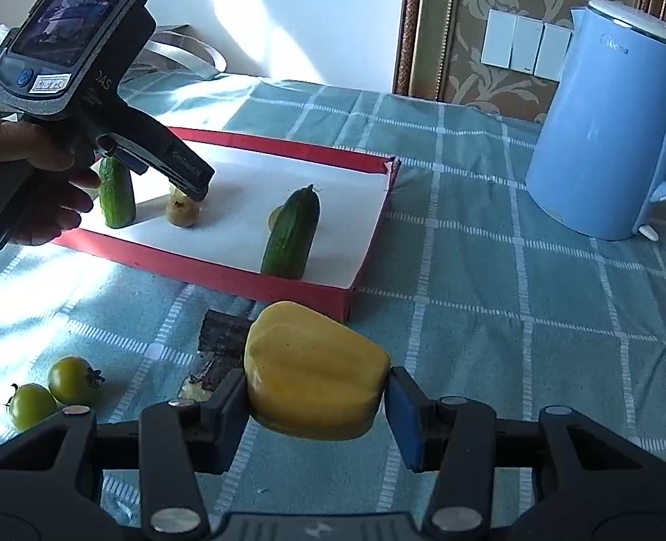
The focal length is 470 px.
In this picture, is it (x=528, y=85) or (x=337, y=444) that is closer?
(x=337, y=444)

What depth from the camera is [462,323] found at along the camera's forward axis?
1.186ft

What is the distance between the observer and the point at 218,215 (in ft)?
1.423

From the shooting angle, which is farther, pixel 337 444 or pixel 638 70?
pixel 638 70

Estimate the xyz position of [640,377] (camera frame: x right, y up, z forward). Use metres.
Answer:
(0.249, -0.087, 0.325)

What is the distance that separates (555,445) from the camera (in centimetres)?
7.5

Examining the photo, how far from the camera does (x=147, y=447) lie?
0.075m

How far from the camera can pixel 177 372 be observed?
31.3 cm

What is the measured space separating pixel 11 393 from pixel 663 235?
2.183ft

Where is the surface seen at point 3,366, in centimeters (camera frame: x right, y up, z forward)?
(-24.9, -7.4, 29.8)

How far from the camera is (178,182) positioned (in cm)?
31.4

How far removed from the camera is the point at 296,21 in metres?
0.780

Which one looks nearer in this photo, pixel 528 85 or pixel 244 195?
pixel 244 195

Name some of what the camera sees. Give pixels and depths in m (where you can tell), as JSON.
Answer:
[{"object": "tray", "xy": [373, 209]}, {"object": "blue kettle", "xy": [623, 119], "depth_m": 0.384}, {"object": "dark scrap", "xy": [222, 334], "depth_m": 0.302}, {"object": "yellow pepper", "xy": [314, 380], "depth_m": 0.129}]

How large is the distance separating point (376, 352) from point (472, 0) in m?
0.670

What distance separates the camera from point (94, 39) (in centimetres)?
20.8

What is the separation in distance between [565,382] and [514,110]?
0.537 m

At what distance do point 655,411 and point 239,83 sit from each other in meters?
0.666
